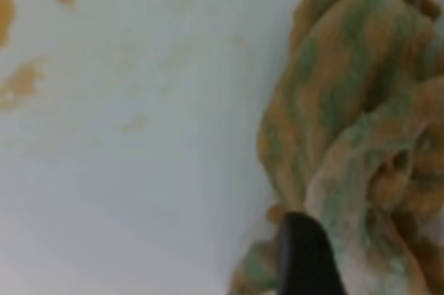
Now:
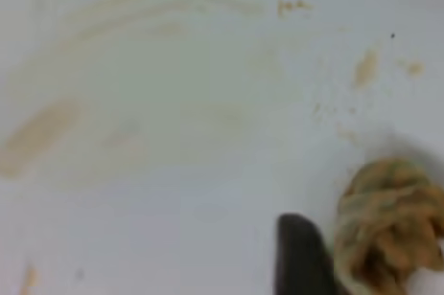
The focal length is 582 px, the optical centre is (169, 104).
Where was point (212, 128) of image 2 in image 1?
[124, 45]
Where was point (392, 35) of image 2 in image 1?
out of view
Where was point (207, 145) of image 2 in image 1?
[118, 77]
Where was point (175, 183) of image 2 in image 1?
[67, 151]
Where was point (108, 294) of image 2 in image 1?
out of view
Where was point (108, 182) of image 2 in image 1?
out of view
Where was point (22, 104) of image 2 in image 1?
out of view
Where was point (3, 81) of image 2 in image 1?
out of view
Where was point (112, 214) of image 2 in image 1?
out of view
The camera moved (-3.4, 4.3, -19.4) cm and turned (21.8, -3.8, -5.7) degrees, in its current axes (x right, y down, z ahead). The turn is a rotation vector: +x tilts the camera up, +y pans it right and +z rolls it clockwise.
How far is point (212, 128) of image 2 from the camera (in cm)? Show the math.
Same point in image 1: (124, 45)
Lens distortion: small
Corrected for the turn = (124, 45) rotated by (-21.8, 3.8, 5.7) degrees = (157, 268)
Parallax in y = 268 − 128 = 140 px
Pixels from centre = 268 − 104 = 164 px
Depth = (focal length × move down − pixels from centre × move ahead) / parallax = (582 × 4.3 − 164 × (-19.4)) / 140 = (2502.6 − (-3181.6)) / 140 = 5684.2 / 140 = 40.6 cm
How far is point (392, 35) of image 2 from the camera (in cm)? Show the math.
Same point in image 1: out of view, so can't triangulate
Estimated depth ≈ 41.2 cm
